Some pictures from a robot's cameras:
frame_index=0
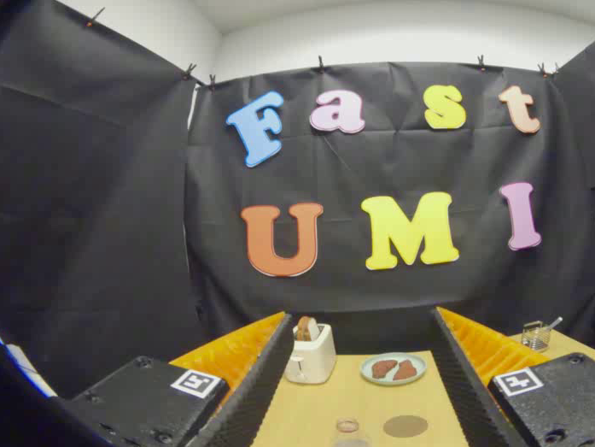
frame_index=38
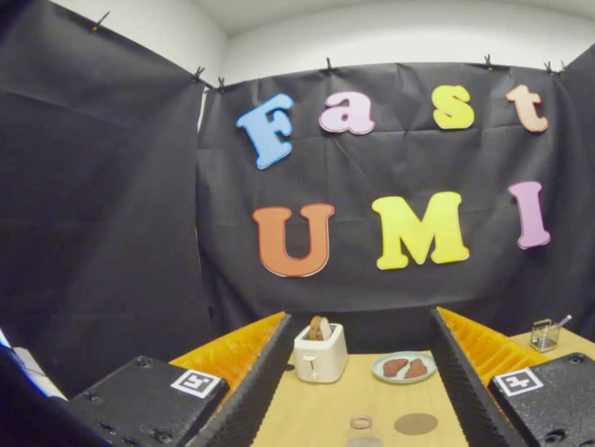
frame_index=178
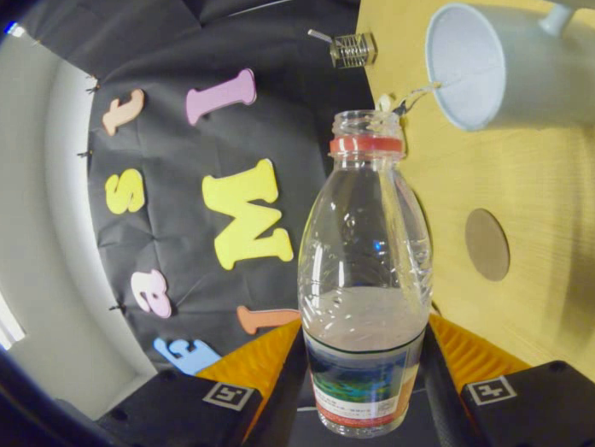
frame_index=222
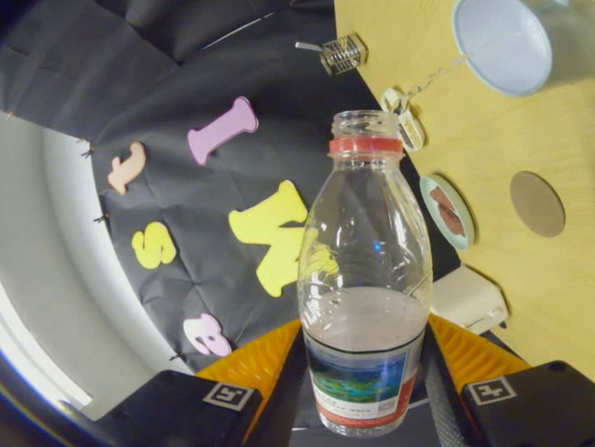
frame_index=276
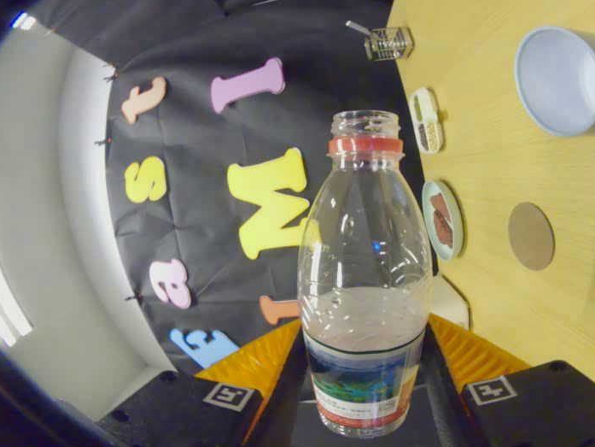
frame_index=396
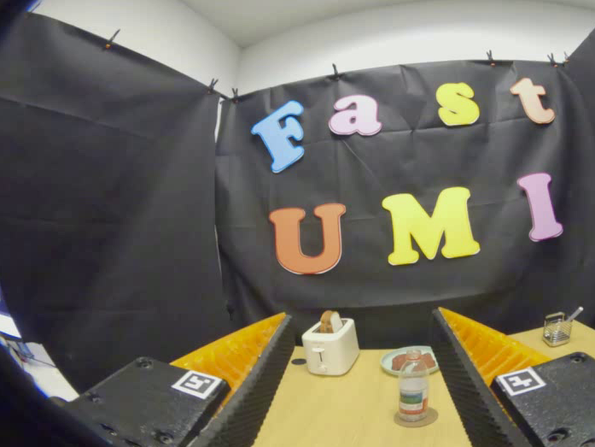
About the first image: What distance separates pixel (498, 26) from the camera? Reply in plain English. The camera is separated from pixel (498, 26) by 1188 mm.
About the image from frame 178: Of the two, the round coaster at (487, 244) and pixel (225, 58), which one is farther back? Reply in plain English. Ranking the round coaster at (487, 244) and pixel (225, 58) by depth, the farther comes out as pixel (225, 58).
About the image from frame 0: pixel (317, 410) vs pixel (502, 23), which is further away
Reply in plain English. Out of pixel (317, 410) and pixel (502, 23), the one further from the camera is pixel (502, 23).
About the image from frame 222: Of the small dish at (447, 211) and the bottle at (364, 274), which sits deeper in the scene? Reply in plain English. Between the small dish at (447, 211) and the bottle at (364, 274), the more distant from the lens is the small dish.
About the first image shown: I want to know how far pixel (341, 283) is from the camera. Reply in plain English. The camera's distance to pixel (341, 283) comes out to 958 mm.
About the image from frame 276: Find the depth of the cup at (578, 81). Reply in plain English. Along the camera's viewing axis, the cup at (578, 81) is 68 mm out.
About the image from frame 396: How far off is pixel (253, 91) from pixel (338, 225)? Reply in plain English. The real-world distance between pixel (338, 225) and pixel (253, 91) is approximately 966 mm.
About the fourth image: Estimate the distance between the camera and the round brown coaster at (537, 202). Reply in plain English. The round brown coaster at (537, 202) sits 274 mm from the camera.
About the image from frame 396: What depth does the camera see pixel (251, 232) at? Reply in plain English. From where the picture was taken, pixel (251, 232) is about 1166 mm away.
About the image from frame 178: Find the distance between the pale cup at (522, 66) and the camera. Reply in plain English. The pale cup at (522, 66) sits 66 mm from the camera.
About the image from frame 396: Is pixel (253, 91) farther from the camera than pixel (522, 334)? yes
